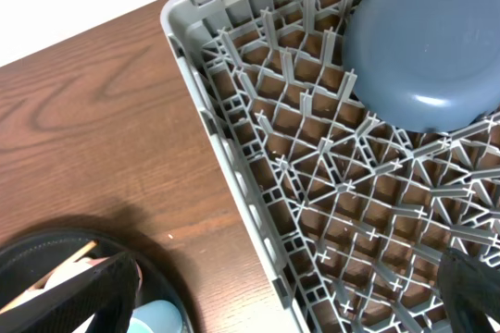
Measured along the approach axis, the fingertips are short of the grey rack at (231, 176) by 206 millimeters.
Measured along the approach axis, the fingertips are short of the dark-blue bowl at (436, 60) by 253 millimeters.
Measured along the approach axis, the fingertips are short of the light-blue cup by 156 millimeters.
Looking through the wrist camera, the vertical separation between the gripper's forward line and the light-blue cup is 219 millimeters down.
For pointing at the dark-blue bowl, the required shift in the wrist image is up.
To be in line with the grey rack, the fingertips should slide 57 millimeters left.
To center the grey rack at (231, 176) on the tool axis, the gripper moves 57 millimeters left and 68 millimeters down.
